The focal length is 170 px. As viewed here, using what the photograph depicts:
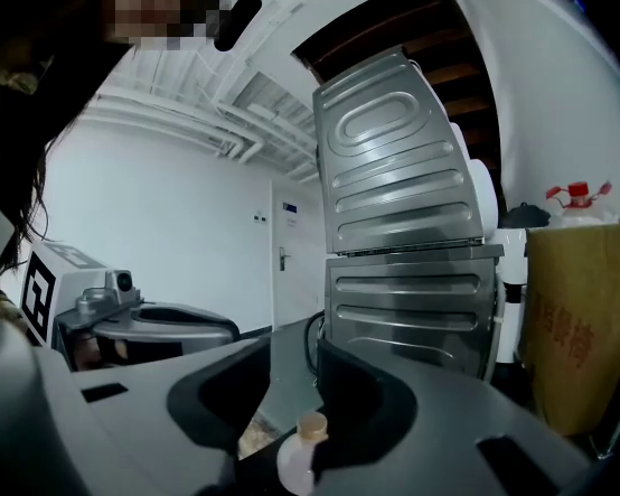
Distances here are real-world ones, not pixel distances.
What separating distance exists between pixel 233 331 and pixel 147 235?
5.620ft

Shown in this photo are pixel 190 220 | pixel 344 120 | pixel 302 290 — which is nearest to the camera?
pixel 344 120

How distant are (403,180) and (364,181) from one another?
12.2 cm

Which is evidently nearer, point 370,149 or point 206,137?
point 370,149

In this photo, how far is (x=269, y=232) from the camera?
2155 millimetres

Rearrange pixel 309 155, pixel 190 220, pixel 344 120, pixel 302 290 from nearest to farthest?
pixel 344 120, pixel 190 220, pixel 309 155, pixel 302 290

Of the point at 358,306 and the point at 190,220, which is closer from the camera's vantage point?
the point at 358,306

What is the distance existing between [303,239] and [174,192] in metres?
1.849

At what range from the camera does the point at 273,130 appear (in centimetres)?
155.8

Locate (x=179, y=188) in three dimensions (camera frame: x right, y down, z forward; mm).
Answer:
(-1282, -612, 1357)

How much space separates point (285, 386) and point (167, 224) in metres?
1.719

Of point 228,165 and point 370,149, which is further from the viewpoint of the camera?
point 228,165

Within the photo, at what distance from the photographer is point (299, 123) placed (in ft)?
5.872

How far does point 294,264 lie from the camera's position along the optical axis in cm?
243.5

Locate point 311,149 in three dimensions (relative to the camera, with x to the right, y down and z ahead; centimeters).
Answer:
(3.8, -126.4, 200.9)

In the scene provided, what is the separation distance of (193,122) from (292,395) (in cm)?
242.5

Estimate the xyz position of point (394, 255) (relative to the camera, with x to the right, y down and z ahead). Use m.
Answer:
(0.235, 0.020, 0.447)

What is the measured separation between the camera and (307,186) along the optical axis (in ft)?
9.328

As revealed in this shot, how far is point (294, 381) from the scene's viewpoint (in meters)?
1.049

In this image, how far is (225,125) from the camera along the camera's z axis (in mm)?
1337

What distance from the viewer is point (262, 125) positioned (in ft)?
4.822

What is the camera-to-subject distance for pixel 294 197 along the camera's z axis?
8.484 feet

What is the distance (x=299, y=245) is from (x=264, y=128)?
63.71 inches
